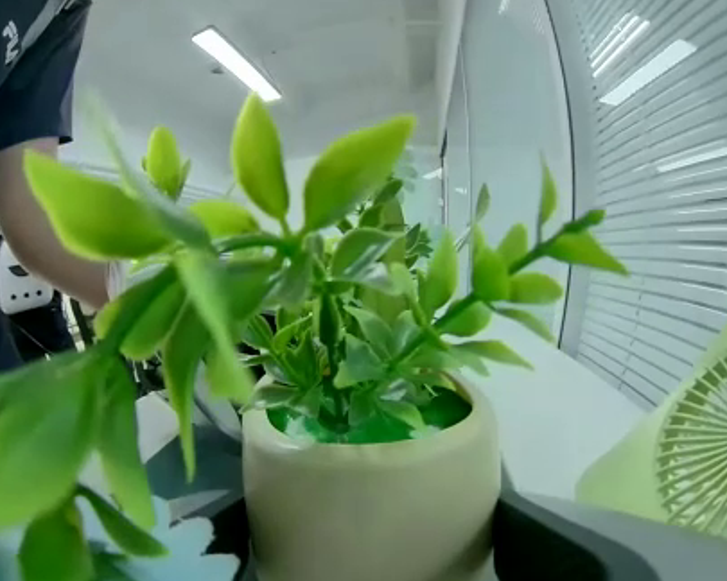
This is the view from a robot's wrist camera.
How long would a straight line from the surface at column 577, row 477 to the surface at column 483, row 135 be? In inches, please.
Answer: around 53.6 in
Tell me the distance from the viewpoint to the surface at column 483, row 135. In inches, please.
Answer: around 44.8 in
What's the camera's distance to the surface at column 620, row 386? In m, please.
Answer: around 0.305 m
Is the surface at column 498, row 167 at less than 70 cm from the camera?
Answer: nope
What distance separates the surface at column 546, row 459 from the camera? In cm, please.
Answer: around 16.4 cm
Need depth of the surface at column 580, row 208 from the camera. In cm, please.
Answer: around 43.2 cm
